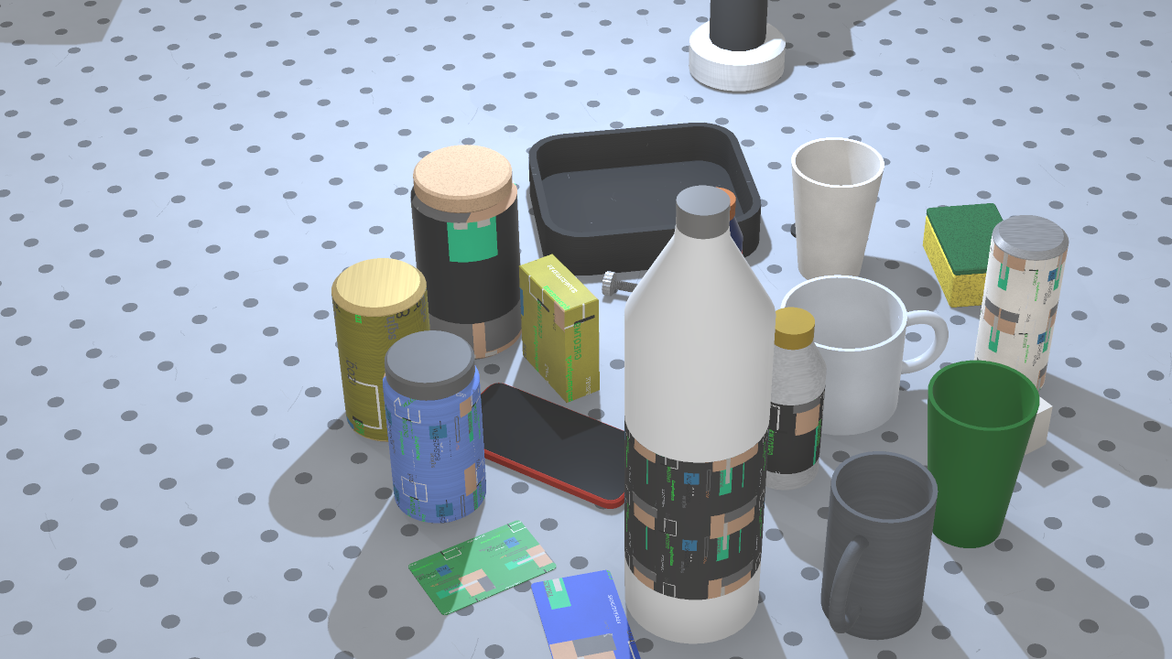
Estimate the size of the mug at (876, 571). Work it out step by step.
Real size ≈ 12.1 cm
Edges: (870, 639), (887, 451)
Apparent size = √((887 − 870)² + (639 − 451)²) = 189 px
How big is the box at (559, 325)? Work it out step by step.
Real size ≈ 10.4 cm
Edges: (557, 259), (563, 399)
Apparent size = √((563 − 557)² + (399 − 259)²) = 140 px
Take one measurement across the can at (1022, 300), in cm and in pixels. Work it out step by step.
Real size ≈ 5.2 cm
Edges: (983, 294), (1057, 307)
Apparent size = √((1057 − 983)² + (307 − 294)²) = 75 px
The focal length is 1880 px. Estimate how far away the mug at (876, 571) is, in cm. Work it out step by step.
Distance = focal length × real size / apparent size = 1880 × 12.1 / 189 = 120.4 cm
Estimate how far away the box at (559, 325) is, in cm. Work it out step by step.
Distance = focal length × real size / apparent size = 1880 × 10.4 / 140 = 139.7 cm
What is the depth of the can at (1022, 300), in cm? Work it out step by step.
Distance = focal length × real size / apparent size = 1880 × 5.2 / 75 = 130.3 cm
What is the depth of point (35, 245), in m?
1.562
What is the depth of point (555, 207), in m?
1.591
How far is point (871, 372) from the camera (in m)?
1.327
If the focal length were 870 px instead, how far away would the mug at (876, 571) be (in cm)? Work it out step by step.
Distance = focal length × real size / apparent size = 870 × 12.1 / 189 = 55.7 cm
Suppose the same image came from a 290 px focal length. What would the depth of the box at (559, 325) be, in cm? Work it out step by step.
Distance = focal length × real size / apparent size = 290 × 10.4 / 140 = 21.5 cm
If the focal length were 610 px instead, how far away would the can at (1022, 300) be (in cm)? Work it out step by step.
Distance = focal length × real size / apparent size = 610 × 5.2 / 75 = 42.3 cm
